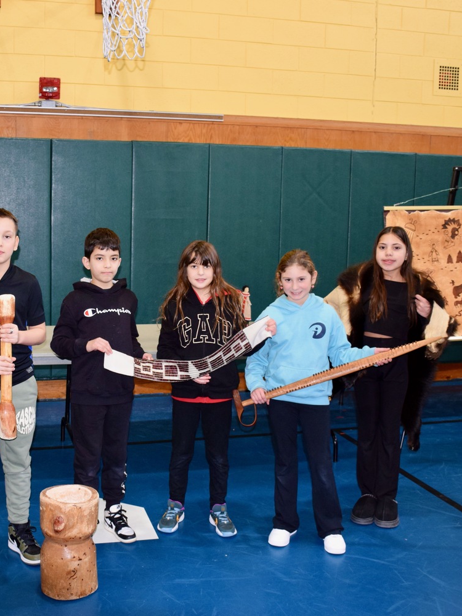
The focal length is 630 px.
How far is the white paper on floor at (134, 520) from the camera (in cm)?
322.1
